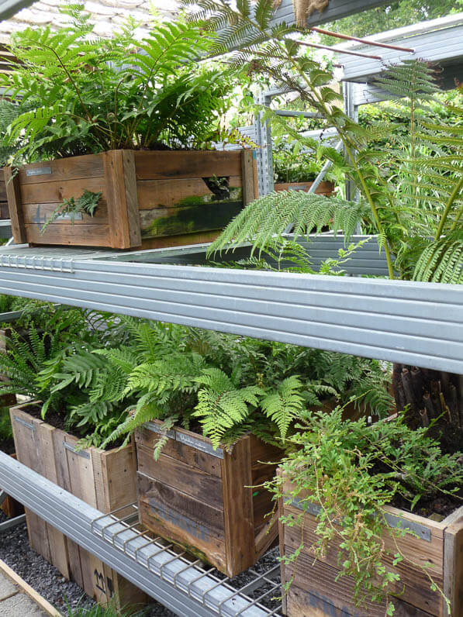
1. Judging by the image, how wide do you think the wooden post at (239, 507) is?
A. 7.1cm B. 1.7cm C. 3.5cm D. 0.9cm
A.
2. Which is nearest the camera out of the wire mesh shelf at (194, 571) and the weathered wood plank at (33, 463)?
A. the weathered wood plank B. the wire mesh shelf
B.
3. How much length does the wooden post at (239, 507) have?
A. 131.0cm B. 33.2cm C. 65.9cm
B.
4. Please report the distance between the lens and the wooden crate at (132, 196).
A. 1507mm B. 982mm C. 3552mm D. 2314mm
D.
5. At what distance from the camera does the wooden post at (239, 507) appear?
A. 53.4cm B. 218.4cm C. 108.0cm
B.
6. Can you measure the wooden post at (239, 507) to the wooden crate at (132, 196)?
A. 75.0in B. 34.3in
B.
